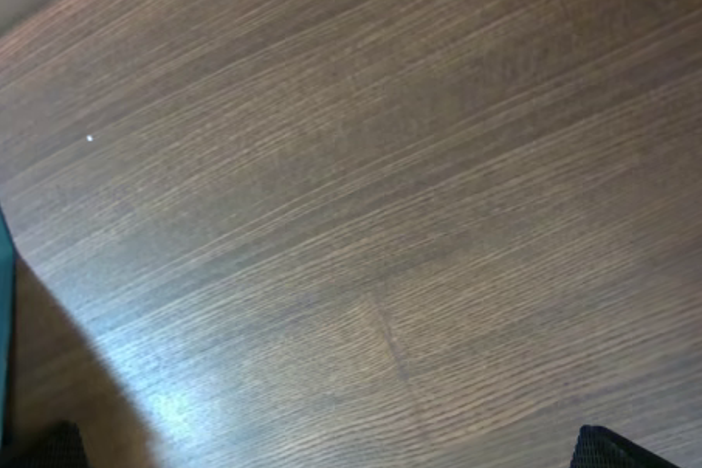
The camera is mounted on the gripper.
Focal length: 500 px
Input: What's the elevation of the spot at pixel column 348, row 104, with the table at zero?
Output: 0.0 in
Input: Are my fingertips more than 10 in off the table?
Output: no
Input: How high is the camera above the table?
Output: 11.9 in
